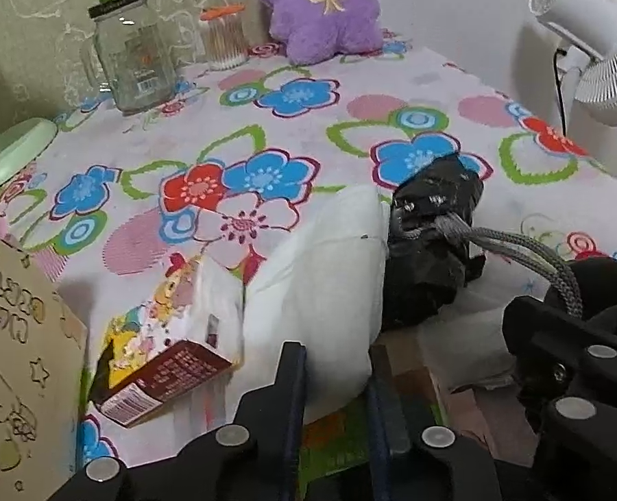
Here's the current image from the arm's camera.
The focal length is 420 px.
greater camera distance (the white padded pack at (325, 288), the point at (428, 260)):
the point at (428, 260)
the small printed box at (166, 351) depth estimate:
5.4 inches
measured depth of the point at (513, 24):
24.7 inches
camera proximity the point at (416, 340) vs the point at (391, 474):
the point at (391, 474)
the point at (529, 365) compared to the folded black umbrella at (425, 230), nearer:
the point at (529, 365)
the point at (229, 238) camera distance:
9.9 inches
the folded black umbrella at (425, 230)–the small printed box at (166, 351) distance:
4.5 inches
range the point at (529, 365) to the white padded pack at (325, 288):
2.6 inches
